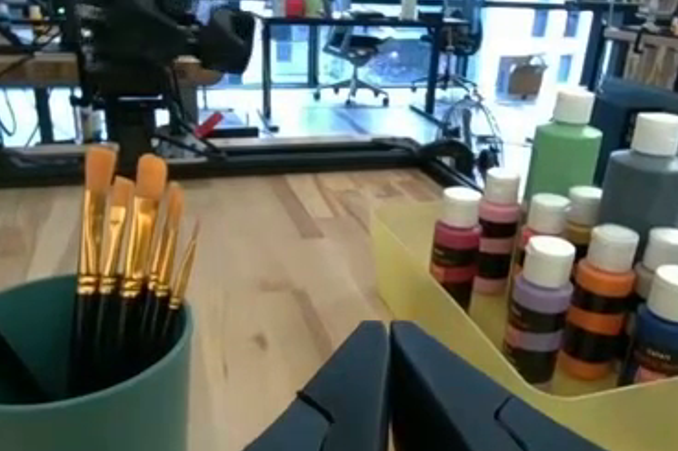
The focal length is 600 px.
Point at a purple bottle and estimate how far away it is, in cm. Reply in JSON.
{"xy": [540, 293], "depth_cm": 37.5}
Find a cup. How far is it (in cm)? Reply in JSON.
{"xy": [111, 431], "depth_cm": 18.3}
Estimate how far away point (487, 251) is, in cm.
47.9
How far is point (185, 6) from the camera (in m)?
0.554
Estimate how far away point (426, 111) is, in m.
4.965
